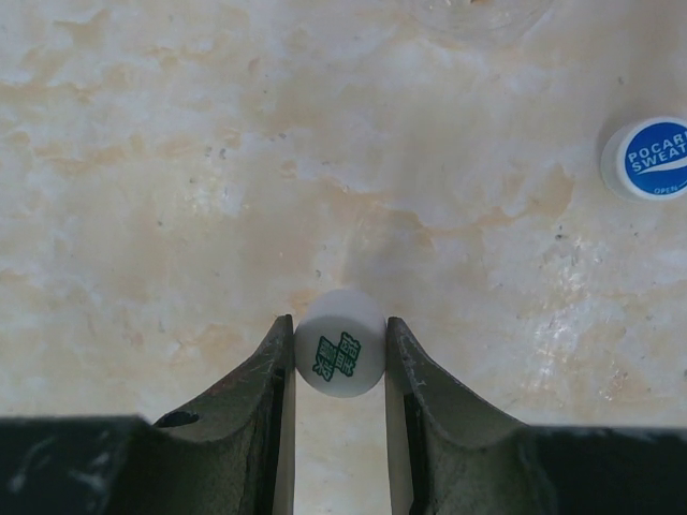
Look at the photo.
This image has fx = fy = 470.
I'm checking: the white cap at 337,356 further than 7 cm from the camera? Yes.
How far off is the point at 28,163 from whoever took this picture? 0.228 m.
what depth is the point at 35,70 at 0.220 m.
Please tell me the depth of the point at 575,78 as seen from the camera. 0.171 m.
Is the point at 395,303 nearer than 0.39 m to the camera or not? Yes.
